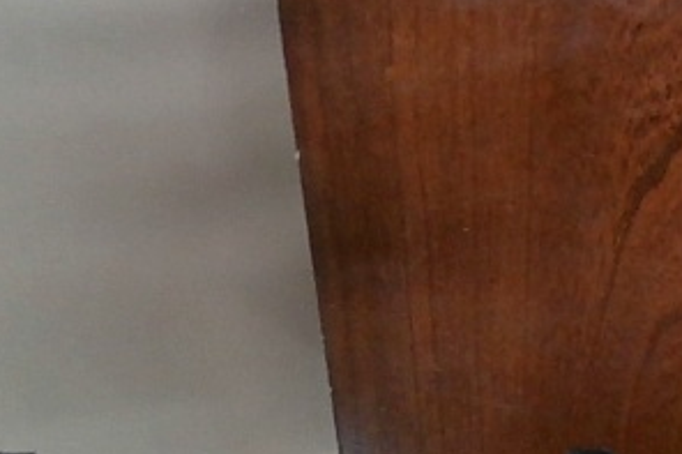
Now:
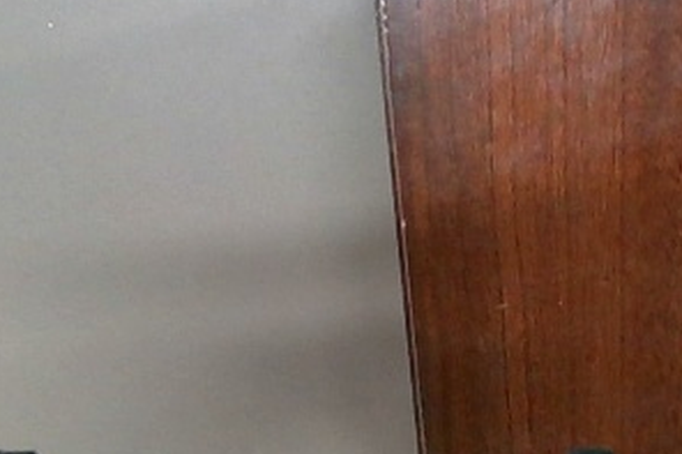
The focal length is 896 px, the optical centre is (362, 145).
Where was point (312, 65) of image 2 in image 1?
out of view
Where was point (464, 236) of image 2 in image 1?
[363, 165]
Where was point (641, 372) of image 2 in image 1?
[546, 291]
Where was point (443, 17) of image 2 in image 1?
out of view
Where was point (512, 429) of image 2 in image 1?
[416, 351]
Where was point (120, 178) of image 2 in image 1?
out of view
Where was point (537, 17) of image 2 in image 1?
out of view
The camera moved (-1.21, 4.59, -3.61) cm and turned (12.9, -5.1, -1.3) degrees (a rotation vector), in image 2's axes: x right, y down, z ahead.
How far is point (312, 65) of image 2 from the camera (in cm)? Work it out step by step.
Same point in image 1: out of view, so can't triangulate
Depth by eye ≈ 56.0 cm
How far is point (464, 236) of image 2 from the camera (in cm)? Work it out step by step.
Same point in image 1: (363, 165)
Lens distortion: small
Corrected for the turn = (363, 165) rotated by (-12.9, 5.1, 1.3) degrees = (442, 373)
Shift in y = 373 − 236 = 137 px
Pixels from centre = 373 − 145 = 228 px
Depth = (focal length × move down − pixels from centre × move ahead) ÷ shift = (896 × 4.59 − 228 × (-3.61)) ÷ 137 = (4112.64 − (-823.08)) ÷ 137 = 4935.72 ÷ 137 = 36.0 cm
